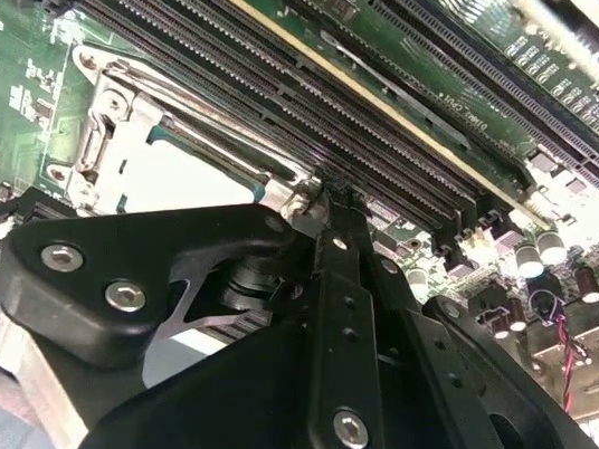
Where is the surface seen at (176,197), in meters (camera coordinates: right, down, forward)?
(-0.044, -0.010, 0.160)

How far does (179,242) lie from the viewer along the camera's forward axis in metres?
0.088

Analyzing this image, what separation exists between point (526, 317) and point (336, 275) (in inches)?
4.89

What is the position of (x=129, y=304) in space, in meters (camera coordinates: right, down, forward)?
(-0.027, 0.013, 0.070)

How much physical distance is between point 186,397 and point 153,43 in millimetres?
103

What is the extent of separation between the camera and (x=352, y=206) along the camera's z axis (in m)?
0.149

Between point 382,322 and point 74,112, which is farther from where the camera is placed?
point 74,112

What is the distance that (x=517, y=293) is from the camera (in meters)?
0.173

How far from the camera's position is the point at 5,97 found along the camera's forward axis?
0.503 ft

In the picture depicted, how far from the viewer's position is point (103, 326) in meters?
0.065

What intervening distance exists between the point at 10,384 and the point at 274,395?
0.152ft

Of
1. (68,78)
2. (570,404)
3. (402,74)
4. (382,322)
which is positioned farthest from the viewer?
(570,404)

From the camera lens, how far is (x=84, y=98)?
0.485 feet

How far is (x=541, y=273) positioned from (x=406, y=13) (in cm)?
11.0

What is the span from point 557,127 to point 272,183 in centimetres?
8.6

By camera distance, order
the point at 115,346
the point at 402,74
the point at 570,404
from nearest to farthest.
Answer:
the point at 115,346 → the point at 402,74 → the point at 570,404

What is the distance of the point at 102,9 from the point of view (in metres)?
0.122

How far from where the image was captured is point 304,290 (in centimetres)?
10.1

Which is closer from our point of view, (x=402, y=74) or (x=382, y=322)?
(x=382, y=322)

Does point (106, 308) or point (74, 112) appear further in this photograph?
point (74, 112)

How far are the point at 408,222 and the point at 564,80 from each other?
66 mm

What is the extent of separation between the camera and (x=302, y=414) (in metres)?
0.063

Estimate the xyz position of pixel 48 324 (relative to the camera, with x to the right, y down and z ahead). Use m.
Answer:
(-0.038, 0.015, 0.067)
